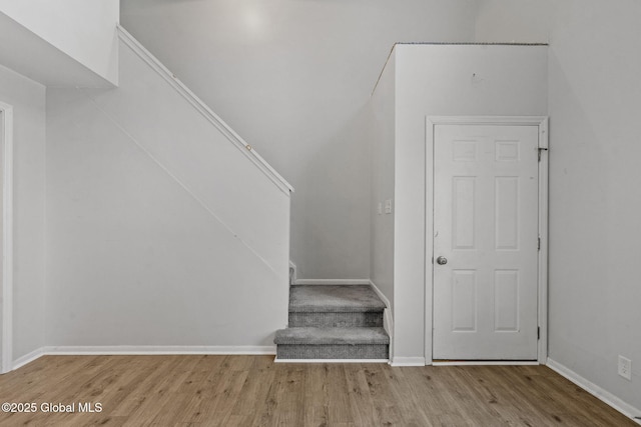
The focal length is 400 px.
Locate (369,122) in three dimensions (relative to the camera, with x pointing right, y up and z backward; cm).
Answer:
(59, 111, -490)

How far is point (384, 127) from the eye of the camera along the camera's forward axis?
154 inches

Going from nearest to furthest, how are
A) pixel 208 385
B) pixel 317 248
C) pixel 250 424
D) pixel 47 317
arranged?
pixel 250 424 → pixel 208 385 → pixel 47 317 → pixel 317 248

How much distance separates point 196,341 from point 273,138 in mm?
2514

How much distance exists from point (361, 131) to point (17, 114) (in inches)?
135

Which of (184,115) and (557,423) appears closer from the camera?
(557,423)

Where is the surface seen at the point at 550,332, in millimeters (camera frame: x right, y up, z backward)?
(1899, -985, -3322)

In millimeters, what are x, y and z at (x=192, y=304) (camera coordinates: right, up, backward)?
(-1162, -829, -3658)

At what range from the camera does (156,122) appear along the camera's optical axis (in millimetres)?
3641

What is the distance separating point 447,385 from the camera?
116 inches

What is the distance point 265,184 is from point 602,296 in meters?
2.72

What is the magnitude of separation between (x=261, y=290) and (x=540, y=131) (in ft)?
9.09

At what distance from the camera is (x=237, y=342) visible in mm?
3658

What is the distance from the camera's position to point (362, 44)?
495cm

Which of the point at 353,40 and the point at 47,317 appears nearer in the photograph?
the point at 47,317

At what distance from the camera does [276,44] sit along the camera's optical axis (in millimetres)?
4930

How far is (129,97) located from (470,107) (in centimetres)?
299

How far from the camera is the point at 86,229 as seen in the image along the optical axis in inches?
143

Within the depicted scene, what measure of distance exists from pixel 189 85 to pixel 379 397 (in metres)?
4.11

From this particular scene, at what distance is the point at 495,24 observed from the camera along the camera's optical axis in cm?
445

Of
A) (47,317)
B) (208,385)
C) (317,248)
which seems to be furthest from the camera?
(317,248)

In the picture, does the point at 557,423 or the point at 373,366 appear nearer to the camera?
the point at 557,423

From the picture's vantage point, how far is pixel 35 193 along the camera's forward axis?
3.51 metres
